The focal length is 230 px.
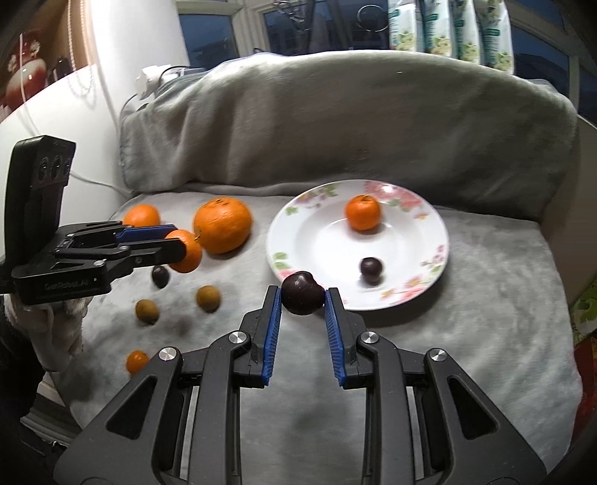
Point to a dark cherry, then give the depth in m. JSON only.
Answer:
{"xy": [371, 267], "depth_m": 0.193}

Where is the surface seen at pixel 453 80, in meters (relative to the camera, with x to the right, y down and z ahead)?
(0.161, -0.163, 0.158)

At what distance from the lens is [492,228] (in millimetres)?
212

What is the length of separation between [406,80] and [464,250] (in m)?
0.193

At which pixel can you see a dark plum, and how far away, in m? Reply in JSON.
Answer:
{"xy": [301, 292], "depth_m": 0.114}

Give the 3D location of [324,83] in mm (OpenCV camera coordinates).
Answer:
(27, -169, 215)

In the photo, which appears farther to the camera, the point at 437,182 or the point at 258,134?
the point at 258,134

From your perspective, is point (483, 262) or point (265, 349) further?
point (483, 262)

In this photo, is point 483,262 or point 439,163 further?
point 439,163

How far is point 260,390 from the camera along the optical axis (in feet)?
0.470

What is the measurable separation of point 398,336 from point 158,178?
0.497 meters

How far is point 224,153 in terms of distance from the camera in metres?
0.340

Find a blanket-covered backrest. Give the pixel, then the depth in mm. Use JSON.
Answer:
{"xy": [335, 123], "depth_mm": 246}

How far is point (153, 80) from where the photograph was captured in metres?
0.286

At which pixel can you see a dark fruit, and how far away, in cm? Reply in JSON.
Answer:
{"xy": [161, 276], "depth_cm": 23.7}

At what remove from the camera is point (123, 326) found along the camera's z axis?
0.198m

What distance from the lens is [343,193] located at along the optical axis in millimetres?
274

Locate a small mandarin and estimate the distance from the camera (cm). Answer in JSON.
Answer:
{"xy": [363, 212], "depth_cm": 23.2}

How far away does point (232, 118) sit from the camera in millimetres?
291

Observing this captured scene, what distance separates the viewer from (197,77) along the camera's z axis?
0.919 feet

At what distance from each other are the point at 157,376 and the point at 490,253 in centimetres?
29.3

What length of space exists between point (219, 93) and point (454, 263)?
358mm

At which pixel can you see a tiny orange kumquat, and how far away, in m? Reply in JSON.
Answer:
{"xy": [136, 361], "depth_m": 0.145}
